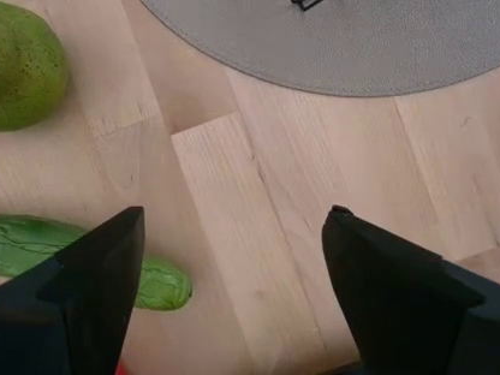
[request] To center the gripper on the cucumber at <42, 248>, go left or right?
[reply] left
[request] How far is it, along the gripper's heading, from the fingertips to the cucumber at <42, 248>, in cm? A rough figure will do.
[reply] 9
